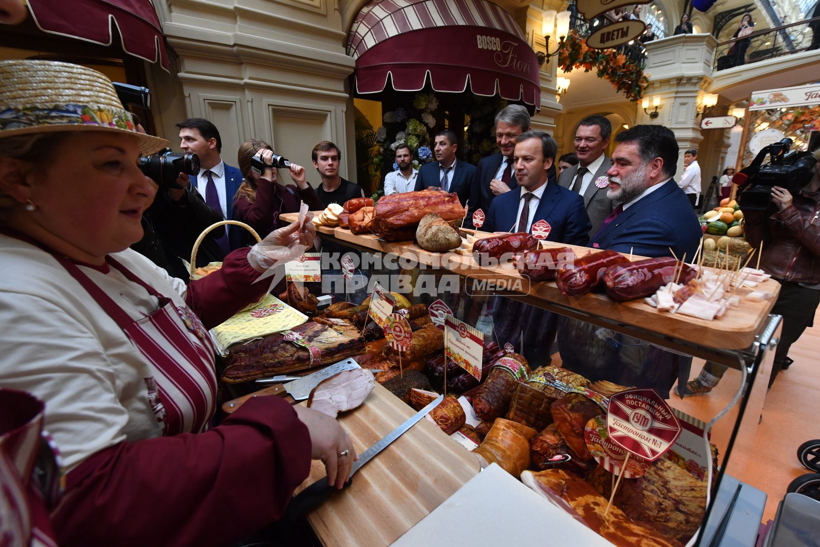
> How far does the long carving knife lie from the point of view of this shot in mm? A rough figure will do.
about 747 millimetres
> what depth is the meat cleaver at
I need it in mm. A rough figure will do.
about 1032 millimetres
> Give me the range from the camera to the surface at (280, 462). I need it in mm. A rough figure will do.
about 632 millimetres
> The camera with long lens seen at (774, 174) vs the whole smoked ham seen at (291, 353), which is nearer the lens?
the whole smoked ham
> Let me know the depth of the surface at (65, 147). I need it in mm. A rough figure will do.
about 621 millimetres
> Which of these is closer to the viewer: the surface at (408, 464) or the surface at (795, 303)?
the surface at (408, 464)
